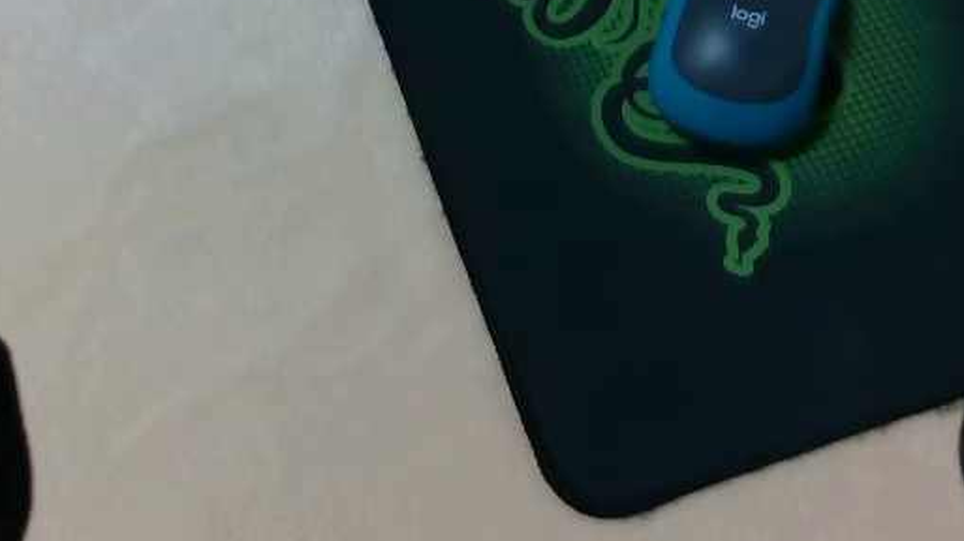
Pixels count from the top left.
To center the gripper on the mouse located at column 745, row 30, go left or right? Answer: Right.
Estimate how much forward motion is left before the fingertips draw even with the mouse located at column 745, row 30. (Unit: mm) Answer: The mouse located at column 745, row 30: 248 mm.
